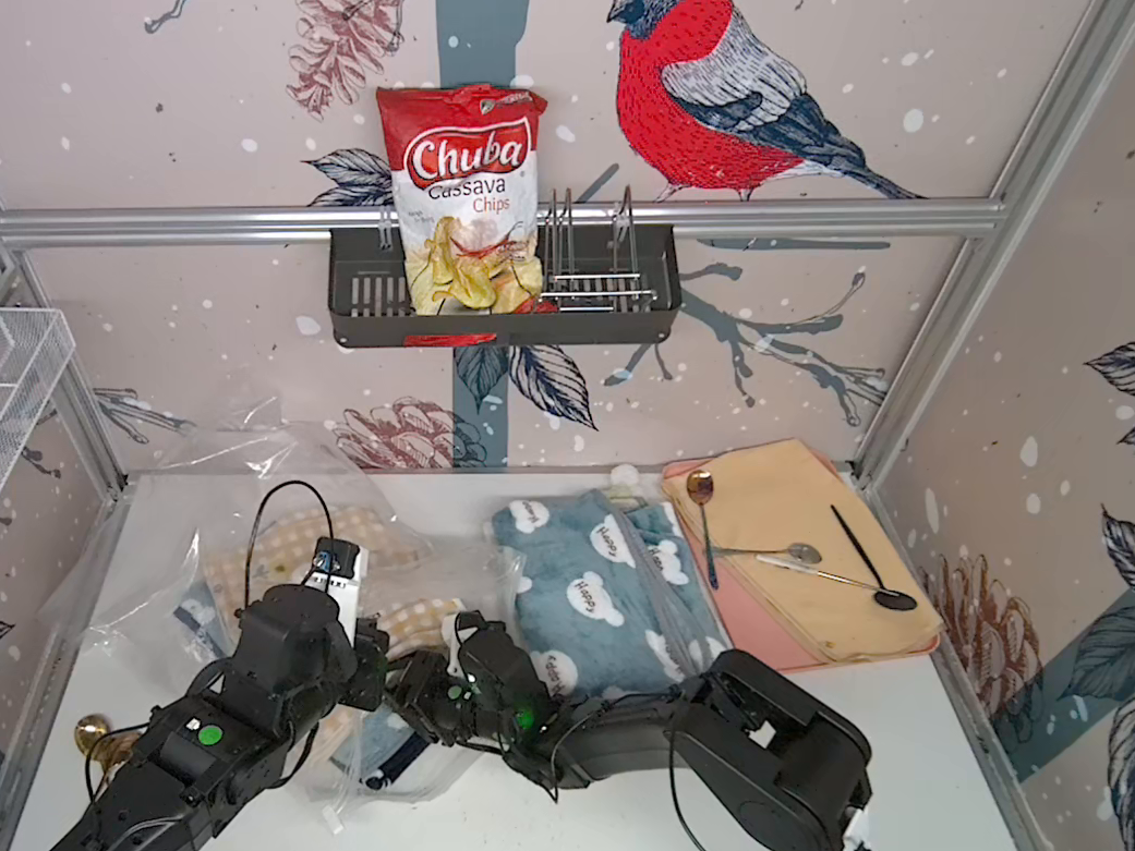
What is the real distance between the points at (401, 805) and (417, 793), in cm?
2.2
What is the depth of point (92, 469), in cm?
122.6
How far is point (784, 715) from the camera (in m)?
0.563
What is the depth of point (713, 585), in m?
1.086
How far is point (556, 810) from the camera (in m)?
0.891
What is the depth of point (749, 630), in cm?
104.3
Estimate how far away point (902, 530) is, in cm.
120.2
